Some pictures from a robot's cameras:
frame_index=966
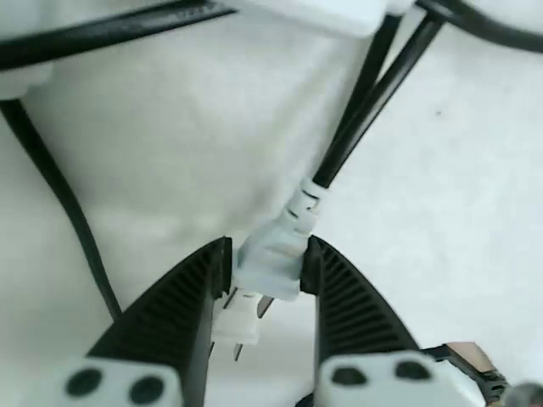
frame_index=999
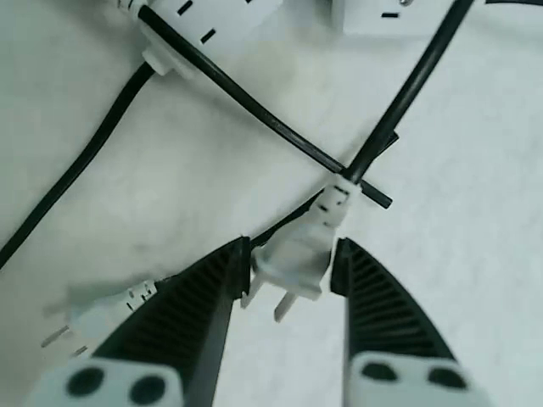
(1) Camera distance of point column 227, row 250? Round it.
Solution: Approximately 12 cm
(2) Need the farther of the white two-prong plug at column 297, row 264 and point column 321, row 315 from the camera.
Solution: Point column 321, row 315
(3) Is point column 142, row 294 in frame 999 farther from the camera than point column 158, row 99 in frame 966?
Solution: Yes
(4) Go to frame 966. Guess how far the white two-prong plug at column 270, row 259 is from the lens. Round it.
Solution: Approximately 13 cm
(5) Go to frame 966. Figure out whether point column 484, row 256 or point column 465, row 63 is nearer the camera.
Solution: Point column 465, row 63
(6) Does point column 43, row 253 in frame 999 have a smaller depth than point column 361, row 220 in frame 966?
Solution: No
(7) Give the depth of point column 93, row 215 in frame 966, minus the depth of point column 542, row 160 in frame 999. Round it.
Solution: -5 cm
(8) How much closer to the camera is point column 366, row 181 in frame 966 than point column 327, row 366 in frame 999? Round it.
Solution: 6 cm
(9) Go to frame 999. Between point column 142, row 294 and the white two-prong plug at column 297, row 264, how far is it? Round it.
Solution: Approximately 9 cm
